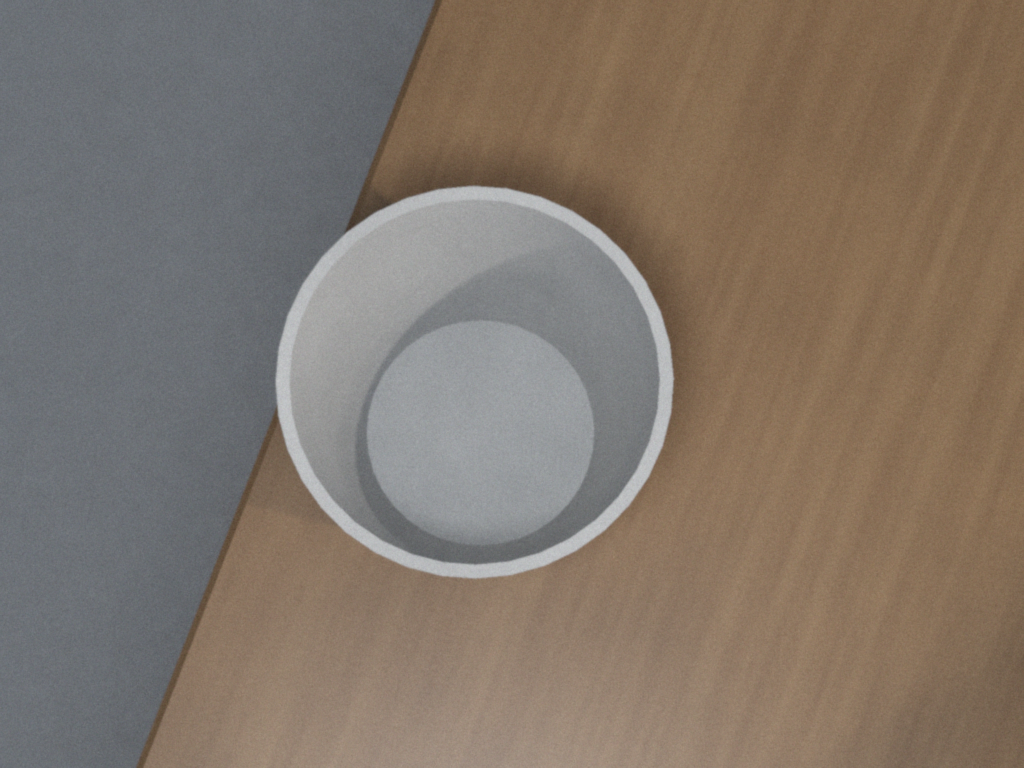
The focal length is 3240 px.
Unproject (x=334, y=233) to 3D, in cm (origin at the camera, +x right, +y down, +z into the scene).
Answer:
(-9.2, -7.8, 167.6)

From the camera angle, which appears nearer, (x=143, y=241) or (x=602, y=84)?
(x=602, y=84)

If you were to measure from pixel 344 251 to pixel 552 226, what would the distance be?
0.048m

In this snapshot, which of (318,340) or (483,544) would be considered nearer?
(318,340)

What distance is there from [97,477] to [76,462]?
0.044 feet

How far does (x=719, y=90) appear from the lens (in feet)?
2.690

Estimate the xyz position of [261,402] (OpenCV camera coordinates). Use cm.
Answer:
(-12.9, 0.9, 166.2)

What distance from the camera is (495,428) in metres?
0.802

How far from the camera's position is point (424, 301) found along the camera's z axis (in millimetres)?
786

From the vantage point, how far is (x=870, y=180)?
816 mm

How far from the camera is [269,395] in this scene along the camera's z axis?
166.2 cm

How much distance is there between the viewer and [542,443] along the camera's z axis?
0.801 metres

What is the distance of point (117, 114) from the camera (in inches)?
66.42

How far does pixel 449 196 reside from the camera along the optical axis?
0.732 m

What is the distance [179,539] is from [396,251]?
919 mm

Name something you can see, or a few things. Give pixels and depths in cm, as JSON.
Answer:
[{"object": "cup", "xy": [474, 382], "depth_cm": 80.4}]

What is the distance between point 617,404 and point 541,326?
37 mm
